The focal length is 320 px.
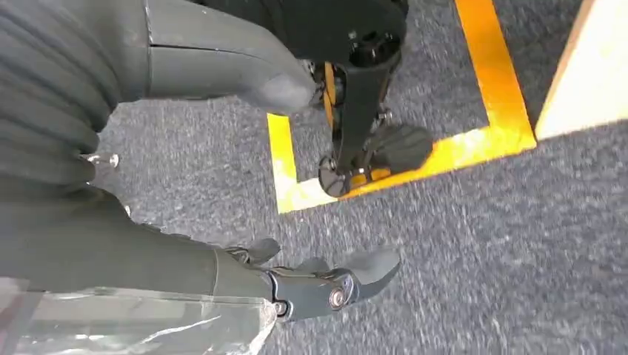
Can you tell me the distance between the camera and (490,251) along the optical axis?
0.557 meters

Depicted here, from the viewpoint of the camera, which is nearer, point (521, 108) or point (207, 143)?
point (521, 108)

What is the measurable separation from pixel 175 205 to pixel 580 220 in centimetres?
95.6

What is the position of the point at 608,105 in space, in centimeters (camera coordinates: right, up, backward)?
(41.4, 10.5, -44.8)

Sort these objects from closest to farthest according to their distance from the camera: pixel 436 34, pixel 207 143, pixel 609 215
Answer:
pixel 609 215
pixel 436 34
pixel 207 143

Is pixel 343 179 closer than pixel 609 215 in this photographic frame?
No

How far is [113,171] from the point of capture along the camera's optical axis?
3.738 ft

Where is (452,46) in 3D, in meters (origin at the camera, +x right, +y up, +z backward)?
(0.282, 0.274, -0.652)

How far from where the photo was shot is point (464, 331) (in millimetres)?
555

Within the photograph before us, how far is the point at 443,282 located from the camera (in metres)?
0.584

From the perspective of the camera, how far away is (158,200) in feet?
3.275

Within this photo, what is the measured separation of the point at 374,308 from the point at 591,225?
391mm

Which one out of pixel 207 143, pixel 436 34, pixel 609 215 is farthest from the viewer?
pixel 207 143

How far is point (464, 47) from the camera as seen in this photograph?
0.640 m

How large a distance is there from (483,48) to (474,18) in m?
0.071

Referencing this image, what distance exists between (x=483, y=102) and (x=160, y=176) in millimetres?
915

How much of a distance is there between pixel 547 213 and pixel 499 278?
0.442 feet

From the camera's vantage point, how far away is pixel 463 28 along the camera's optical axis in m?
0.646

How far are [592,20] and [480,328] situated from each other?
1.568ft

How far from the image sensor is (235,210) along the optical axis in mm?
845

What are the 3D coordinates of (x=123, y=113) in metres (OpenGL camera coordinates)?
(-0.707, 0.245, -1.175)

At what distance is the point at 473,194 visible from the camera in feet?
1.918

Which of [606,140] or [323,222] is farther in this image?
[323,222]
